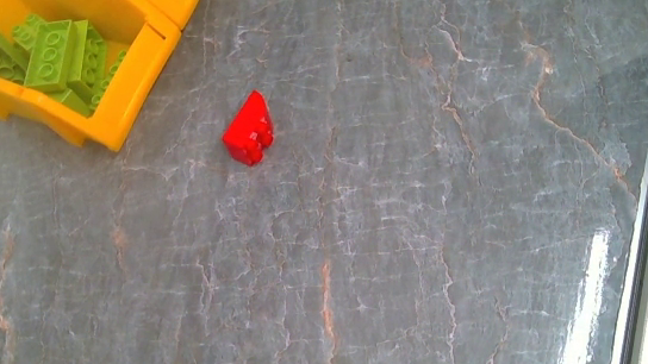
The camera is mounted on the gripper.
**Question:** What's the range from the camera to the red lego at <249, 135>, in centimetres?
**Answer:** 34.9 cm

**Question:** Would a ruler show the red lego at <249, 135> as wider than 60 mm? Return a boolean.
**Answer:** false

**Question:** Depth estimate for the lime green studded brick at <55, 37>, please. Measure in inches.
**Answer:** 15.7 in

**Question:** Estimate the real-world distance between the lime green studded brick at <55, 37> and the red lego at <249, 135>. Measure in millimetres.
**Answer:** 203 mm

